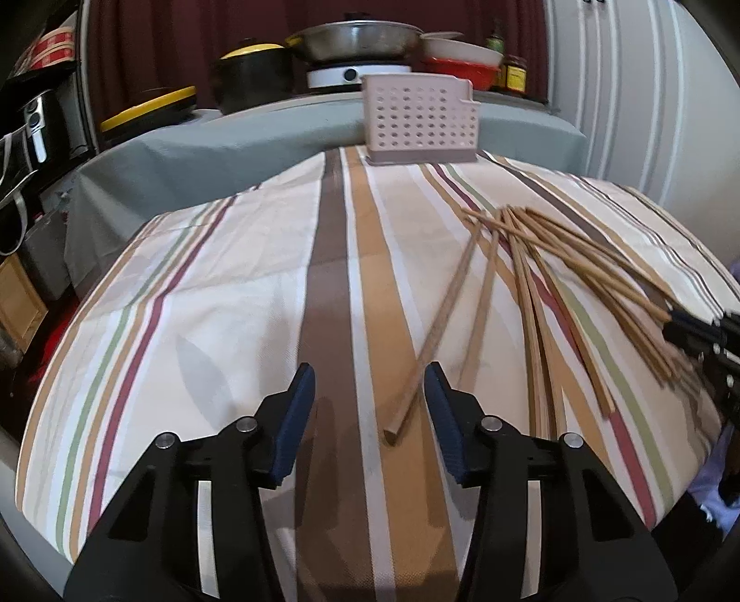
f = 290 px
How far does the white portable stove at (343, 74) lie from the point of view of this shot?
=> From the lens, the white portable stove at (343, 74) is about 18 inches away.
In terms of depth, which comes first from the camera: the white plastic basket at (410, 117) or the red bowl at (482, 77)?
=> The white plastic basket at (410, 117) and the red bowl at (482, 77) differ in depth, and the closer of them is the white plastic basket.
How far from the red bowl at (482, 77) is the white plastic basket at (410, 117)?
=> distance from the white plastic basket at (410, 117) to the red bowl at (482, 77) is roughly 15 inches
